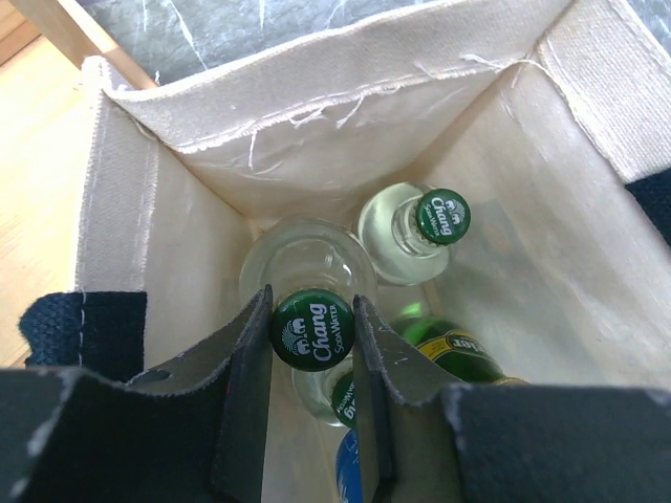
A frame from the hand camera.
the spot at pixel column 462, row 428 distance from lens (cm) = 3.2
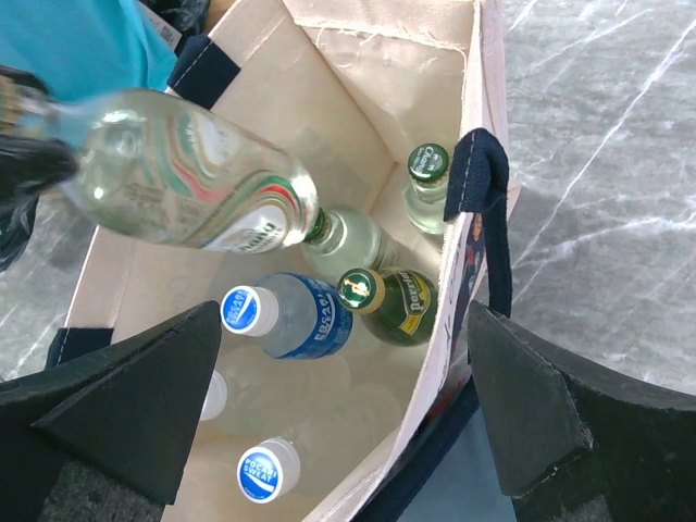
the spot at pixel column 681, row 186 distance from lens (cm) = 37.5
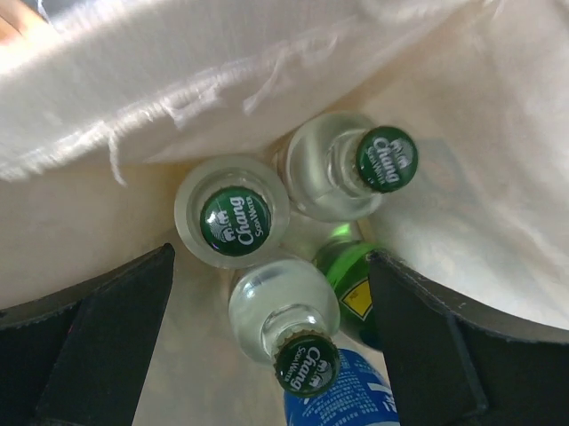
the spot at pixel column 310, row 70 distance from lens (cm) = 9.9
